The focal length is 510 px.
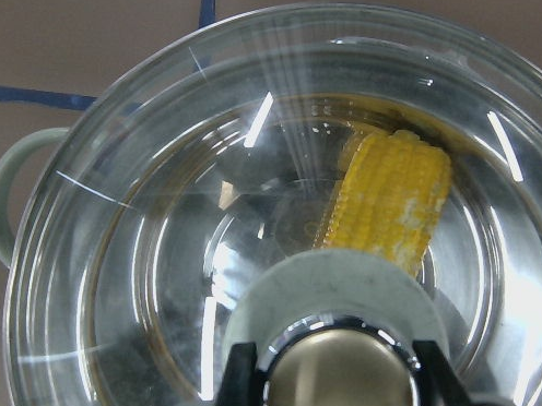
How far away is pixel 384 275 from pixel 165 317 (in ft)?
0.485

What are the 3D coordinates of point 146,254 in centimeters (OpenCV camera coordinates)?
(-6.0, 2.5, 25.2)

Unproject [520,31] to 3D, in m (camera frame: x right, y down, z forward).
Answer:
(0.159, -0.110, 0.309)

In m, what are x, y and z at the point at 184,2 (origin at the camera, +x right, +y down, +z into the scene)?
(-0.055, -0.128, 0.320)

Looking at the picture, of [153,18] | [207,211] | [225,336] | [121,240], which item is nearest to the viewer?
[225,336]

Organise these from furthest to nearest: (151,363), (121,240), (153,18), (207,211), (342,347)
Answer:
(153,18)
(207,211)
(151,363)
(121,240)
(342,347)

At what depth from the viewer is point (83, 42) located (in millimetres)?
327

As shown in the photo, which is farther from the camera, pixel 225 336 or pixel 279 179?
pixel 279 179

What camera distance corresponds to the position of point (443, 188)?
24.1cm

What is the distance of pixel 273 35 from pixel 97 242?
0.368ft

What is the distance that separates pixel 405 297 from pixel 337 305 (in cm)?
2.2

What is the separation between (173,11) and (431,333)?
258 mm

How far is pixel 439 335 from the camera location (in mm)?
155

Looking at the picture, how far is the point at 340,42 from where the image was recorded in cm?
19.6

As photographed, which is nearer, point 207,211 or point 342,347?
point 342,347

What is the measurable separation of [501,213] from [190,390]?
177mm

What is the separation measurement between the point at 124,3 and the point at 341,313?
0.266 metres

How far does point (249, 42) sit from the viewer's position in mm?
195

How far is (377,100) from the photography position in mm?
213

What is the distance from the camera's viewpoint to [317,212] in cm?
29.1

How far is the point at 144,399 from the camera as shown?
0.239 metres

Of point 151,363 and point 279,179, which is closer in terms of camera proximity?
point 151,363

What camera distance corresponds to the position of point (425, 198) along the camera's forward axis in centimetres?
23.8
